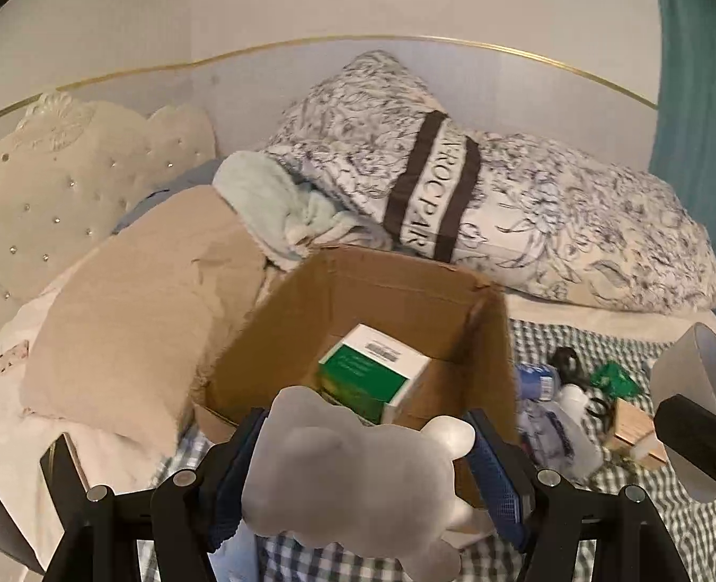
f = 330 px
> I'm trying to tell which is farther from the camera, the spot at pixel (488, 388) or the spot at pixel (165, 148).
the spot at pixel (165, 148)
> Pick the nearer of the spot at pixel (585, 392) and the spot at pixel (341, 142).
the spot at pixel (585, 392)
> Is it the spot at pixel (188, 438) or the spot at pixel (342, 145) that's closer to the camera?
the spot at pixel (188, 438)
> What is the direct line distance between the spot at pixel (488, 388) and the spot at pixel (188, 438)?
332 millimetres
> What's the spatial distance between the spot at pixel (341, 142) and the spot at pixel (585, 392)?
658 millimetres
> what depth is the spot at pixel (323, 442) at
71 millimetres
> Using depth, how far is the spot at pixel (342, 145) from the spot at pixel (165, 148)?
931 millimetres
